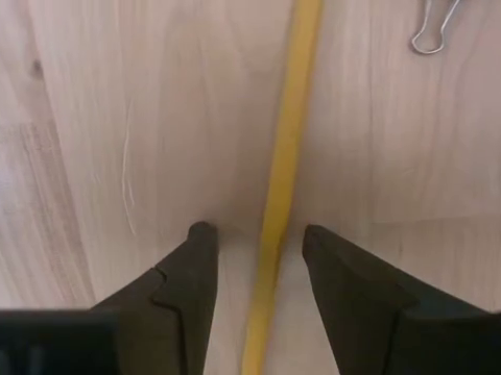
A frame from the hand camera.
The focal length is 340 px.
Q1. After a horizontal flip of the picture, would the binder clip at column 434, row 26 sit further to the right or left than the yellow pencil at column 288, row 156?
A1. left

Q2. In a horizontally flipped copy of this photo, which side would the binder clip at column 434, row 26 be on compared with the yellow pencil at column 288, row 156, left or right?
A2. left

